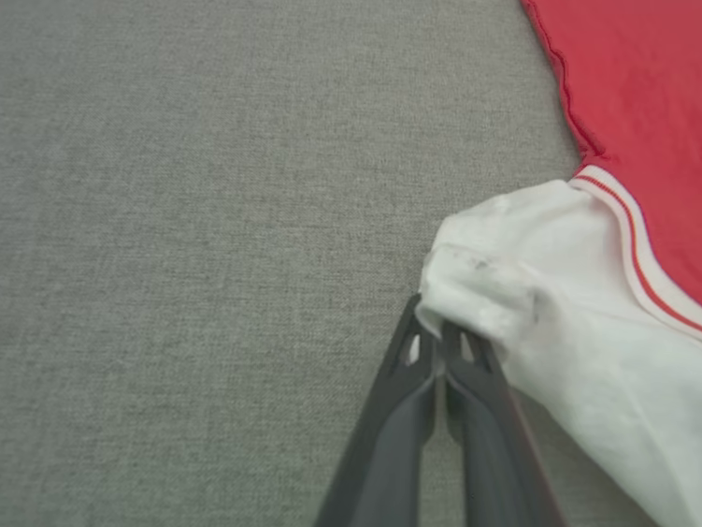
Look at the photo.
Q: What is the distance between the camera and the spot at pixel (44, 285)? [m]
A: 0.157
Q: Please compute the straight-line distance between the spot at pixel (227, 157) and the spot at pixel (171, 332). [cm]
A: 7.3
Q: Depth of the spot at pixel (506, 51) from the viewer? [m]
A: 0.229
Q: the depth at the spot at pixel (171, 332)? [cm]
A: 14.7
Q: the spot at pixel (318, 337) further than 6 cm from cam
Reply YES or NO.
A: YES.
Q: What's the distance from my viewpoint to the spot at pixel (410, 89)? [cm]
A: 20.9
